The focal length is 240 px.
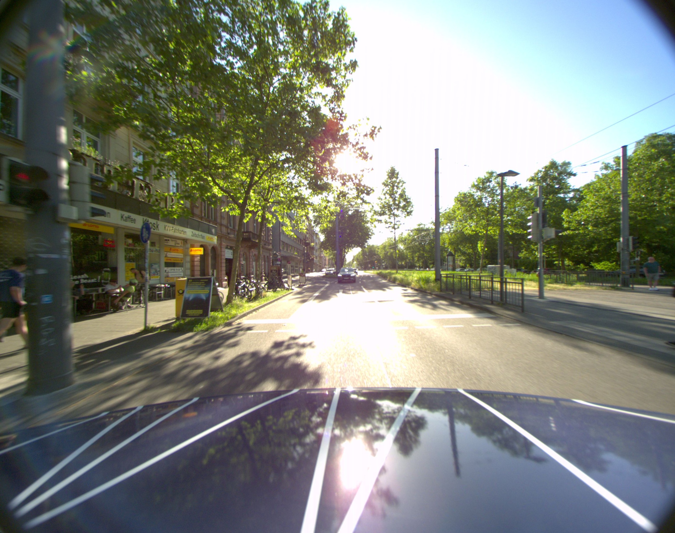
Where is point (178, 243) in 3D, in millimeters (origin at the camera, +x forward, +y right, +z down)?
(14129, -9553, -1537)

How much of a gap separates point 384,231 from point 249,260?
16569 millimetres

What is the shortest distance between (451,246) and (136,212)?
5047 centimetres

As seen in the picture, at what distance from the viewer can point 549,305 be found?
29.8 ft

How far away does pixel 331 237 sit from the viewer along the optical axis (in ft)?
148

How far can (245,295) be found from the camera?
12502 millimetres

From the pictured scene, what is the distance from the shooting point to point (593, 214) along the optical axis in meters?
22.7

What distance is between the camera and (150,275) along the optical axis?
1203 centimetres

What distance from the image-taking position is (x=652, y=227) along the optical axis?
19659mm

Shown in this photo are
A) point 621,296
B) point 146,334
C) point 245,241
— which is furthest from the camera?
point 245,241

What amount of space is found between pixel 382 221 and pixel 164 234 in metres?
23.9

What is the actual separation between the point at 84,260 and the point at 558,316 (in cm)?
2333

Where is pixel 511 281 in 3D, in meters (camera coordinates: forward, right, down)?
(20.65, 14.99, 1.06)

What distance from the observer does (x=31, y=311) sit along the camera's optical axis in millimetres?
2949

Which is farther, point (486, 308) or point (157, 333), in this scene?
point (486, 308)

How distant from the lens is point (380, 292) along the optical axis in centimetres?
1725

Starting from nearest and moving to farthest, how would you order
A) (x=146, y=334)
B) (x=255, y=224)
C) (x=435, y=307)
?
(x=146, y=334) → (x=435, y=307) → (x=255, y=224)

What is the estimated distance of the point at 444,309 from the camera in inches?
379

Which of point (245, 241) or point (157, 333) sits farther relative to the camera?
point (245, 241)

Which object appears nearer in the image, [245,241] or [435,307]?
[435,307]

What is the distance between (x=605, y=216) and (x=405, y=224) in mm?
17470

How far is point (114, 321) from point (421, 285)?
16.1 metres

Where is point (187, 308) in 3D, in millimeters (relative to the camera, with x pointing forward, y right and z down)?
(6900, -4406, 1131)
